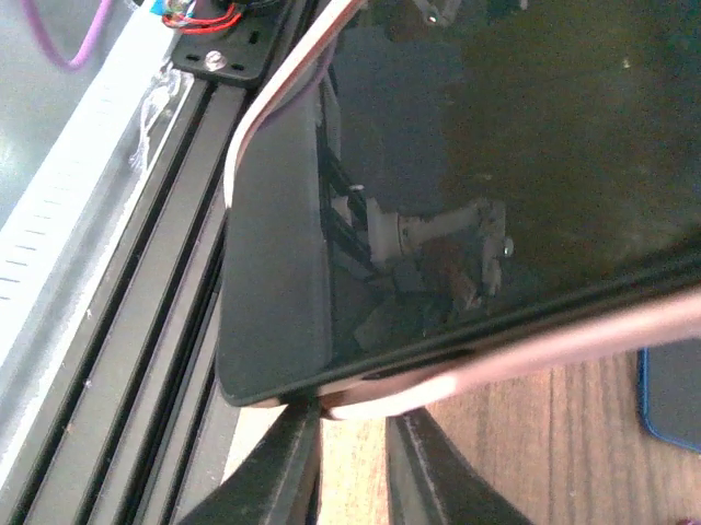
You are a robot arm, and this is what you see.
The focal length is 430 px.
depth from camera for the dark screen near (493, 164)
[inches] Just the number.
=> 2.5
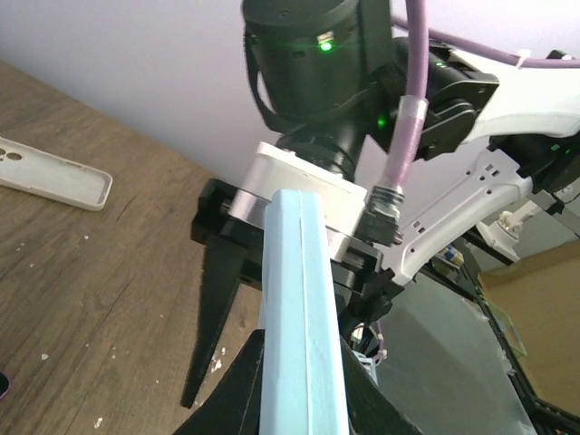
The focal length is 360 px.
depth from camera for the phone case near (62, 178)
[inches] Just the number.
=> 18.6
